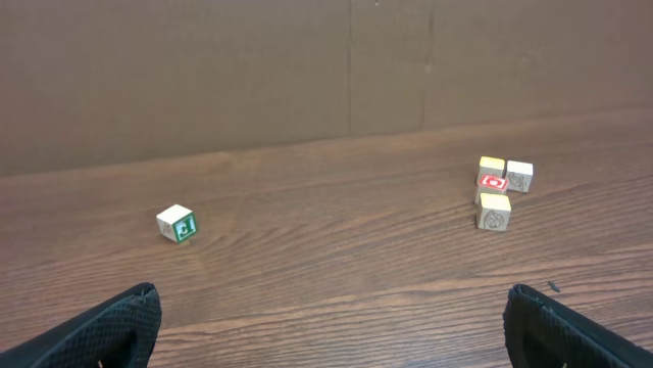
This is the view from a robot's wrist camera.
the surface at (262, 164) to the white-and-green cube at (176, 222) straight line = 20 cm
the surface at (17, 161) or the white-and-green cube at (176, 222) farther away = The surface at (17, 161)
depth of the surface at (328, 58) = 56 cm
